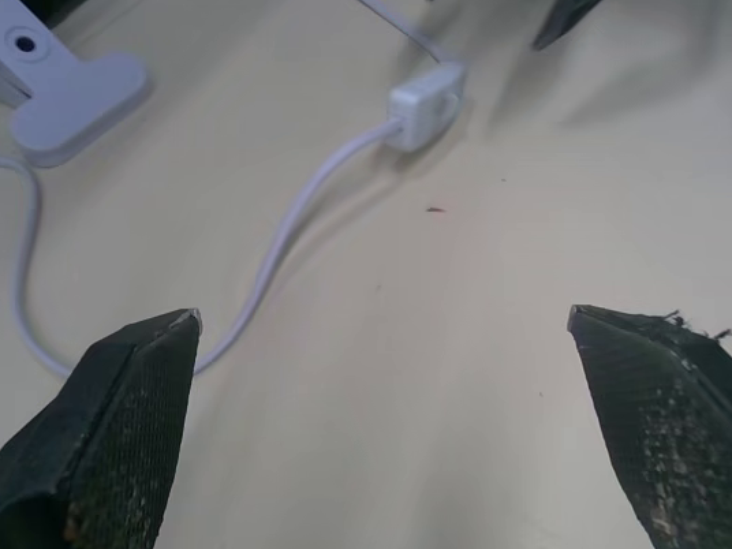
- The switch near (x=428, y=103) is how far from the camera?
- about 24.1 centimeters
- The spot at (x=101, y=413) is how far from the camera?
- about 6.4 centimeters
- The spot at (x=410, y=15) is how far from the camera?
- about 31.5 centimeters
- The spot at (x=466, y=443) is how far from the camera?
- about 17.8 centimeters
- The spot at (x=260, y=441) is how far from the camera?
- about 17.9 centimeters
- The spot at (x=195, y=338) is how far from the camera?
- about 9.9 centimeters
